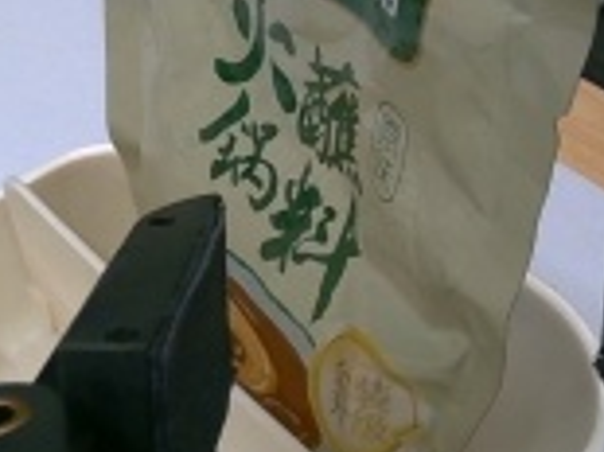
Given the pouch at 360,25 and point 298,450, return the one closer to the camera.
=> the pouch at 360,25
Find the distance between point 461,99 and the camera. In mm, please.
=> roughly 109 millimeters
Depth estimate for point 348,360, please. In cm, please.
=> roughly 16.0 centimeters
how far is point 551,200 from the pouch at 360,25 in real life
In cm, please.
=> roughly 19.4 centimeters
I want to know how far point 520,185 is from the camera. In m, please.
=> roughly 0.106 meters
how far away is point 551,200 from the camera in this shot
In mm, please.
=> roughly 301 millimeters
